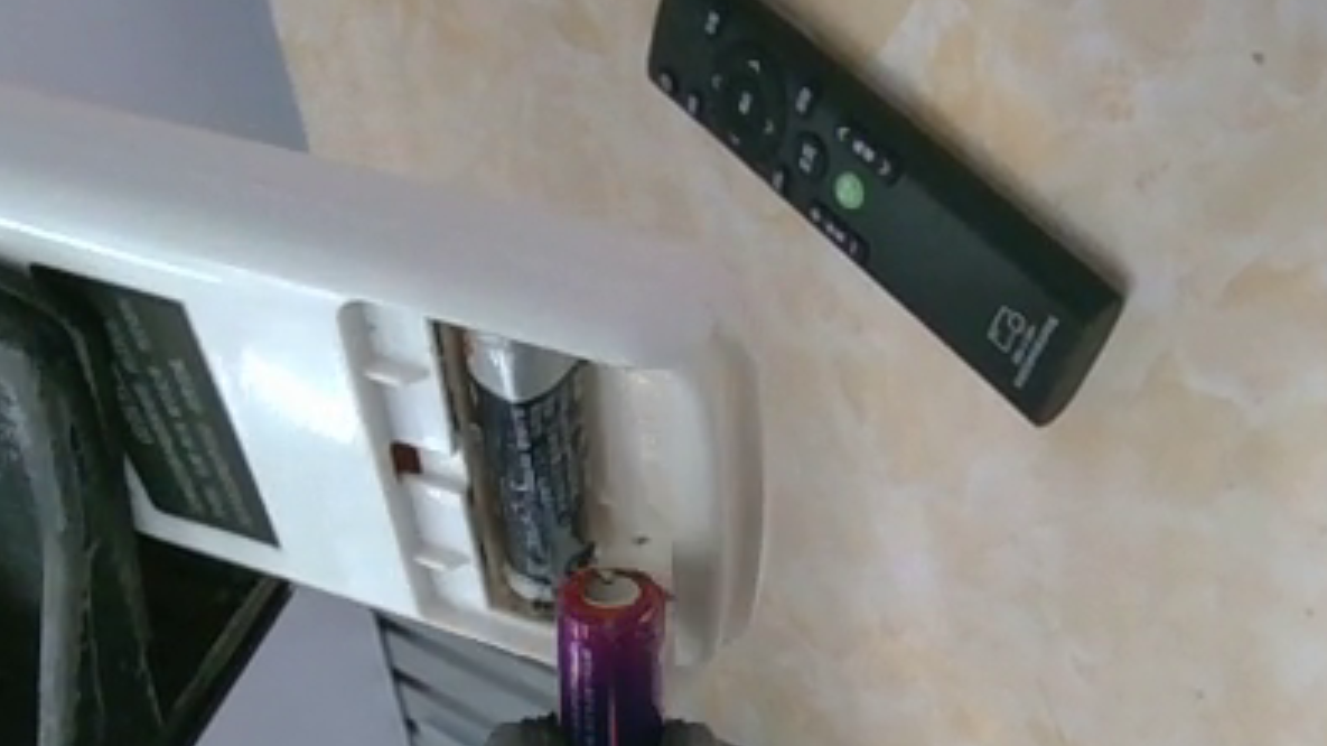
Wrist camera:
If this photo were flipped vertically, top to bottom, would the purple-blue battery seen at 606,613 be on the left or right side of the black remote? left
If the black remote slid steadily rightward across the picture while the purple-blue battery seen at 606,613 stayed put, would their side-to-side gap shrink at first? no
